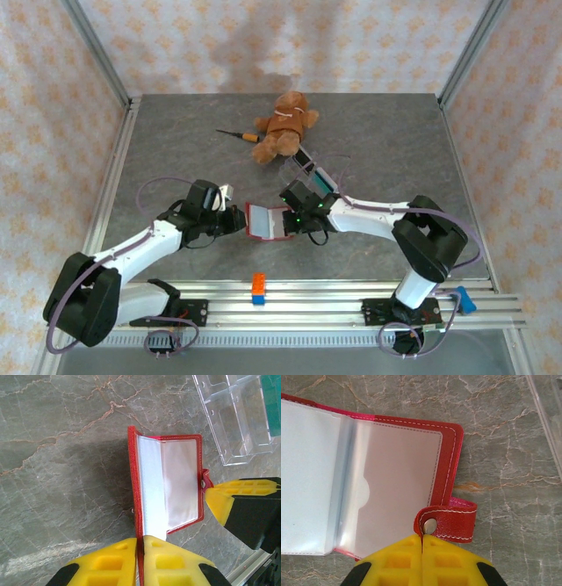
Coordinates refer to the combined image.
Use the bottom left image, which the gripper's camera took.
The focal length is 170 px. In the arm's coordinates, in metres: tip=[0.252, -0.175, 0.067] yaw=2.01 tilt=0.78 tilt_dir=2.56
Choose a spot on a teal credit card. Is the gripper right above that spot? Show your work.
Teal credit card: at (272, 399)
Going straight down, the gripper lands at: (95, 521)
Gap right in the picture ≈ 0.208 m
Gap up in the picture ≈ 0.122 m
Picture right, in the arm's axes = (cos(yaw), sin(yaw)) = (cos(2.01), sin(2.01)) = (-0.425, 0.905)
Picture up, in the arm's axes = (-sin(yaw), cos(yaw)) = (-0.905, -0.425)
Move = gap right × picture right + gap up × picture up = 0.208 × (-0.425, 0.905) + 0.122 × (-0.905, -0.425) = (-0.199, 0.136) m
Target = tip + move = (0.252, -0.175) + (-0.199, 0.136) = (0.053, -0.039) m
Distance to move = √((-0.199)² + 0.136²) = 0.241 m
Lined up (within 0.02 m)? 0.241 ≥ 0.02, so no
